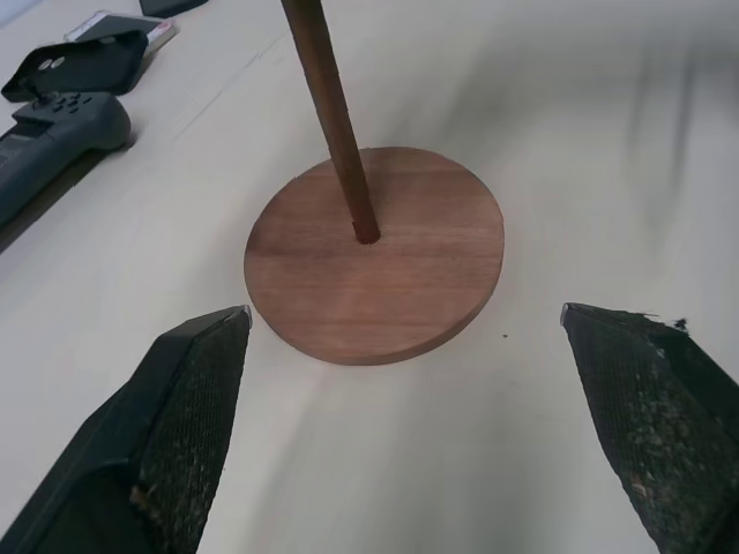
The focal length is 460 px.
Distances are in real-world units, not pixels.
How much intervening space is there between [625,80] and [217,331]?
0.312 metres

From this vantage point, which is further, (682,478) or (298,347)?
(298,347)

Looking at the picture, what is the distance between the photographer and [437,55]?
33.9 cm

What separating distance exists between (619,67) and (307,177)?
0.216 meters

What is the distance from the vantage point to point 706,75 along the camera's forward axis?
27.8cm

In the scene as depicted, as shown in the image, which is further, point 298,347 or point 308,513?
point 298,347

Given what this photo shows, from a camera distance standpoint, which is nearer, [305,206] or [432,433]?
[432,433]

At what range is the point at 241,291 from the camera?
0.251 meters

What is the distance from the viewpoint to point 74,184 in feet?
1.113

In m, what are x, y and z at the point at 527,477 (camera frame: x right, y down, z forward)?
(0.058, 0.074, 0.167)

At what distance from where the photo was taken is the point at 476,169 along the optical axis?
0.268m

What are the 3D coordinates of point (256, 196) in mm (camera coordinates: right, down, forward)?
(-72, -52, 291)

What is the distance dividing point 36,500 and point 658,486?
0.087 m

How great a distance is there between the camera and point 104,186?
13.02 inches

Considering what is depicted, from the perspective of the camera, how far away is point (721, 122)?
25.5 cm

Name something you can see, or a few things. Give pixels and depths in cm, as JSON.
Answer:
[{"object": "wooden pole", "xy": [329, 104], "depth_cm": 16.6}]

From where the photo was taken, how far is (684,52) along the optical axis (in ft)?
0.961

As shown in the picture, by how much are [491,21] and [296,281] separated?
0.881 ft
